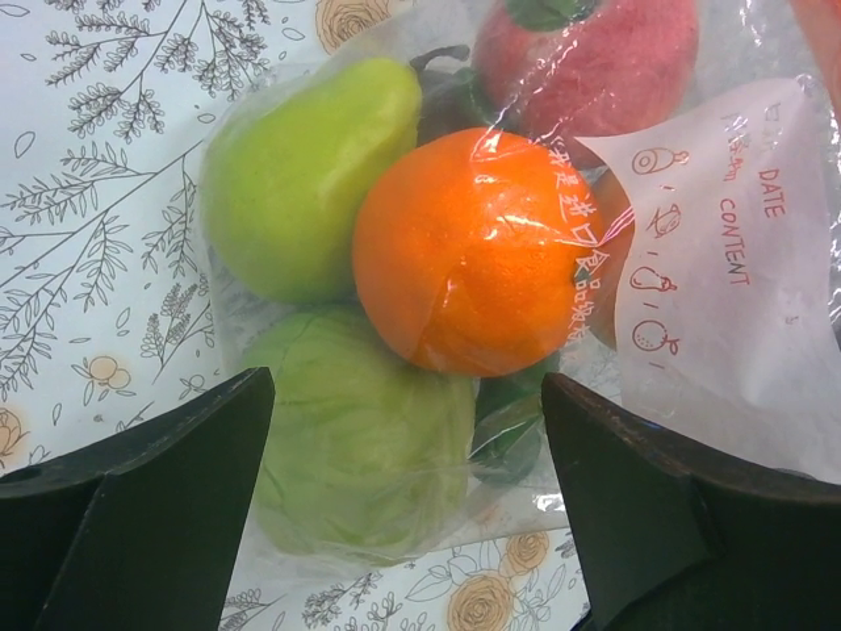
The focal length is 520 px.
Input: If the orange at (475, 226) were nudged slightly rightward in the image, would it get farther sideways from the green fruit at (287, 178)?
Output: Yes
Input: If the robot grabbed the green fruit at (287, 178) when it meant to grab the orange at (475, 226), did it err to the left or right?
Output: Left
